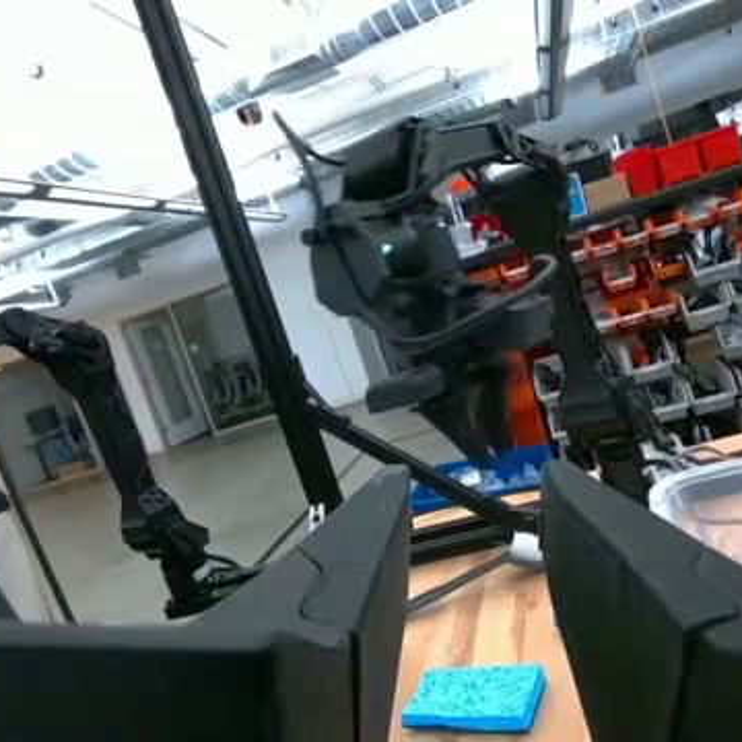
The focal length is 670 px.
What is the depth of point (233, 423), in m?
5.157
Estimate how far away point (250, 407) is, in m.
5.124
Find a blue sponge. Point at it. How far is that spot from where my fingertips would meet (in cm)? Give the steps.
Where the fingertips would meet: pixel (469, 486), depth ≈ 10.9 cm
Blue sponge: pixel (473, 699), depth ≈ 50.9 cm
Forward = object depth - fingertip depth = 50.9 - 10.9 = 40.0 cm
Right of the fingertips ≈ 4.2 cm
Down from the fingertips ≈ 23.2 cm
Straight-line distance = sqrt(forward^2 + right^2 + down^2) = sqrt(40.0^2 + 4.2^2 + 23.2^2) = 46.4 cm
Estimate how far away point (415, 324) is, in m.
0.492
